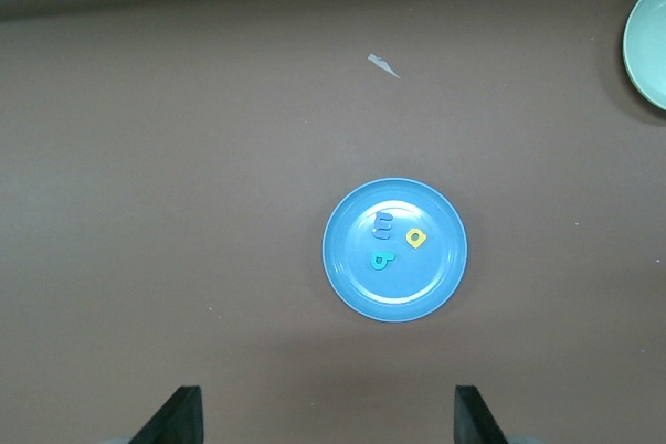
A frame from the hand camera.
The forward distance from the fingertips along the gripper's pointing direction to the yellow letter seen at (416, 239) is 44.0 cm.
The alignment correction needed for the yellow letter seen at (416, 239) in the gripper's frame is 9.3 cm right and 1.6 cm up.
Measured sideways from the fingers, the position of the blue plate seen at (436, 278) is 12.1 cm right.
For alignment with the teal letter seen at (381, 260), the direction of travel is right.
The approach-axis offset between the TCP and the blue plate seen at (436, 278) is 43.1 cm.
The camera sees the teal letter seen at (381, 260) at a depth of 60.3 cm.
